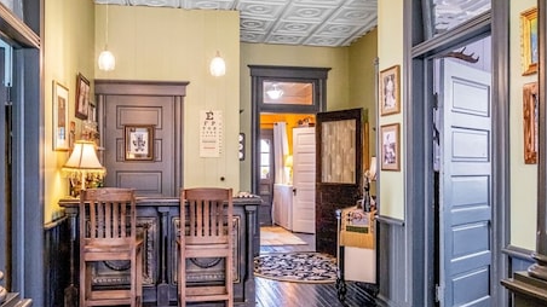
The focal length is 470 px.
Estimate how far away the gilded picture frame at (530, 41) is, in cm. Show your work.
Edge pixels: (528, 9), (529, 75)
Real span ≈ 34.5 cm
Span in pixels = √((529 − 528)² + (75 − 9)²) = 66 px
Distance = focal length × real span / span in pixels = 470 × 34.5 / 66 = 245.7 cm
